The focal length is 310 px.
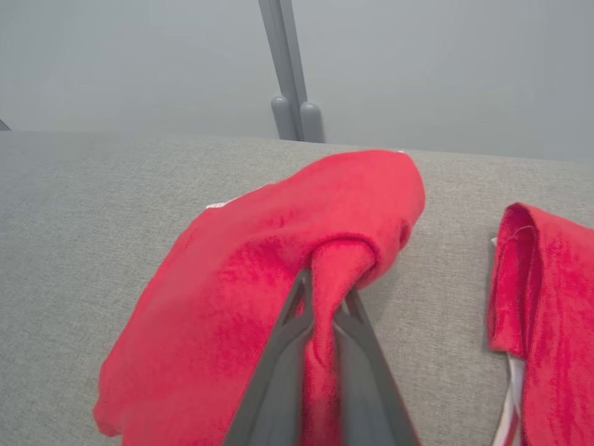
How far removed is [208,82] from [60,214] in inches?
18.00

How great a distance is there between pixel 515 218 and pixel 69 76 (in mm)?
983

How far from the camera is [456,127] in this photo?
536 millimetres

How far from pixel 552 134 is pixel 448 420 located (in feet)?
1.792

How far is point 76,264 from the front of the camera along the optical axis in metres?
0.257

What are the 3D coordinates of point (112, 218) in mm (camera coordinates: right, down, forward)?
(-169, -4, 290)

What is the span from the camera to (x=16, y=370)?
7.94 inches

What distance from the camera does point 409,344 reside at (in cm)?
16.8

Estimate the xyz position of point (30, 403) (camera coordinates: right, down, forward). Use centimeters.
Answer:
(-16.8, 11.3, 18.5)

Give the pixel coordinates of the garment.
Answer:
(242, 273)

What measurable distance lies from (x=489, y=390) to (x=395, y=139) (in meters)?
0.529

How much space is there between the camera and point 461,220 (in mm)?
223

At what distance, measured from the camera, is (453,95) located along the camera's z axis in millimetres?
497

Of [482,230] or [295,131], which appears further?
[295,131]

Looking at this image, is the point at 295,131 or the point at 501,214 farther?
the point at 295,131

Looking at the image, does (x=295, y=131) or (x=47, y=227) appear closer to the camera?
(x=47, y=227)

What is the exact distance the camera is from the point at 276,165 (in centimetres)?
31.2

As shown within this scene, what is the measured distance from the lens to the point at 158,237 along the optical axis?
0.856ft
